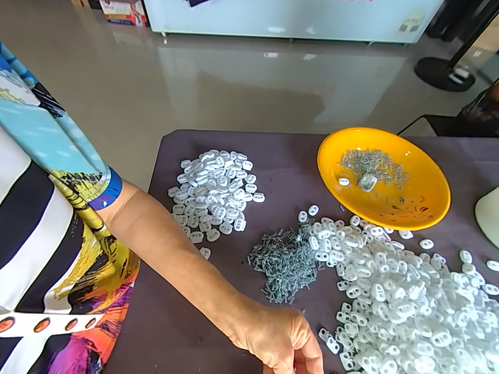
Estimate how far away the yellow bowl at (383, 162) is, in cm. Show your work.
Edges: (319, 146), (448, 210)
Physical size ≈ 29.1 cm
Size in the image = √((448 - 319)² + (210 - 146)²) = 144 px
Focal length ≈ 220 px
Distance = focal length × physical size / size in the image = 220 × 29.1 / 144 = 44.5 cm
